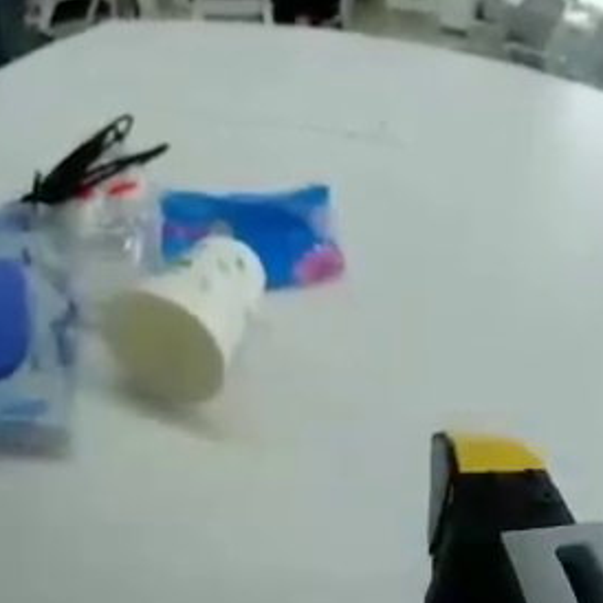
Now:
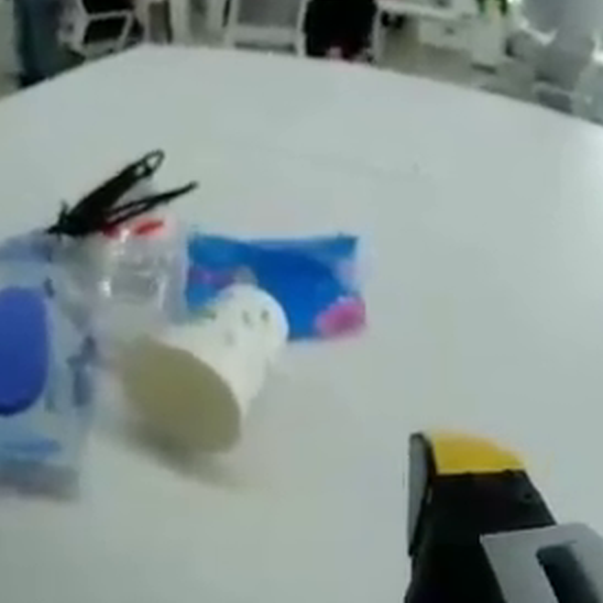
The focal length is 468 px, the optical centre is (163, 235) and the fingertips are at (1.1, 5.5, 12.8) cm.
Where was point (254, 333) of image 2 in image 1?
[230, 280]
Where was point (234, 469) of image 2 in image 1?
[219, 419]
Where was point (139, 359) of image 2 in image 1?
[120, 314]
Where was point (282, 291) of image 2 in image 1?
[258, 242]
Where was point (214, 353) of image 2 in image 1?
[192, 298]
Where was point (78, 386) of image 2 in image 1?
[61, 348]
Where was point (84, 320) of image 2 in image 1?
[65, 284]
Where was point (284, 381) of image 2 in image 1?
[265, 329]
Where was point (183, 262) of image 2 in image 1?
[158, 220]
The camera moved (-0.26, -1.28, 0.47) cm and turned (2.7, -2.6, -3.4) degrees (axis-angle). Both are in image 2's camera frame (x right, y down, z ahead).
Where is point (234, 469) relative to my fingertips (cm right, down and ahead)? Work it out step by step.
Match in image 1: (219, 419)
Lens distortion: too large to triangulate
Depth ~ 22.0 cm
Right of the camera ~ 3.7 cm
Down from the camera ~ 12.2 cm
From the fingertips = (right, down, depth) - fingertips = (3.7, 12.2, 22.0) - (1.1, 5.5, 12.8) = (2.6, 6.7, 9.2) cm
Would closing now pinch that exact spot? no
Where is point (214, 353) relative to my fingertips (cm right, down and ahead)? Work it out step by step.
Match in image 1: (192, 298)
Lens distortion: small
With the camera's turn undone = (192, 298) rotated by (-2.7, 2.6, 3.4) degrees = (209, 323)
Shift in y = 323 - 353 = -30 px
Pixels from centre = 323 - 235 = 88 px
Depth = (focal length * move down - pixels from centre * move ahead) / shift = (468 * (-1.28) - 88 * 0.47) / (-30) = (-599.04 - 41.36) / (-30) = -640.4 / (-30) = 21.3 cm
Right of the camera ~ 2.4 cm
Down from the camera ~ 5.5 cm
From the fingertips = (right, down, depth) - fingertips = (2.4, 5.5, 21.3) - (1.1, 5.5, 12.8) = (1.3, 0.0, 8.5) cm
Would closing now pinch that exact spot? no
